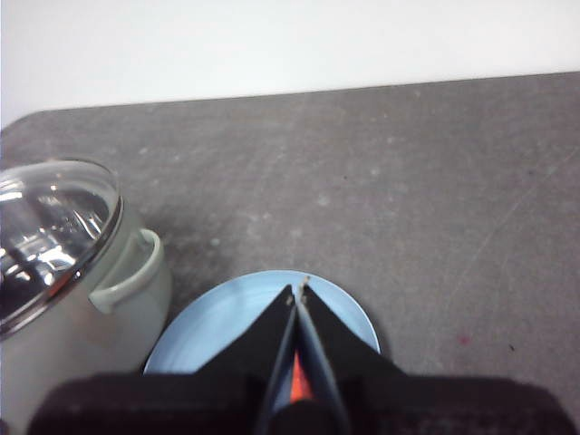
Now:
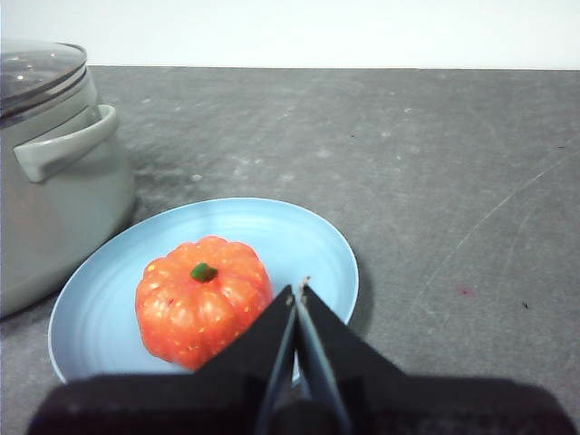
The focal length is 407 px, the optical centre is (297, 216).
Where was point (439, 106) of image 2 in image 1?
[419, 132]
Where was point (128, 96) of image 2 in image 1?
[124, 147]
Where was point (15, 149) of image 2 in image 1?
[90, 296]
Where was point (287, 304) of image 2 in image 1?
on the gripper
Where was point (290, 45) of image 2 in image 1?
[269, 73]
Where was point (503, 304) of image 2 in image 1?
[495, 348]
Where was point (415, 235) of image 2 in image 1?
[416, 285]
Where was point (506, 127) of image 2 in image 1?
[480, 153]
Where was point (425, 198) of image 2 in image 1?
[420, 245]
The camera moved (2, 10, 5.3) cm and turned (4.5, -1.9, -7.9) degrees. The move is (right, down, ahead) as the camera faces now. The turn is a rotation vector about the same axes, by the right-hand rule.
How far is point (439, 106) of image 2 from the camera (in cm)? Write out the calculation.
Match in image 1: (419, 132)
Lens distortion: small
With the camera's turn undone = (419, 132) rotated by (-4.5, 1.9, 7.9) degrees = (441, 182)
Disparity in y = 182 - 106 = 76 px
Pixels from centre = 182 - 216 = -34 px
Depth = (focal length * move down - pixels from centre * move ahead) / disparity = (407 * 10 - (-34) * 5.3) / 76 = (4070 - (-180.2)) / 76 = 4250.2 / 76 = 55.9 cm
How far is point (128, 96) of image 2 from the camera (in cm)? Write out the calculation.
Match in image 1: (124, 147)
Lens distortion: small
With the camera's turn undone = (124, 147) rotated by (-4.5, 1.9, 7.9) degrees = (150, 159)
Disparity in y = 159 - 96 = 63 px
Pixels from centre = 159 - 216 = -57 px
Depth = (focal length * move down - pixels from centre * move ahead) / disparity = (407 * 10 - (-57) * 5.3) / 63 = (4070 - (-302.1)) / 63 = 4372.1 / 63 = 69.4 cm
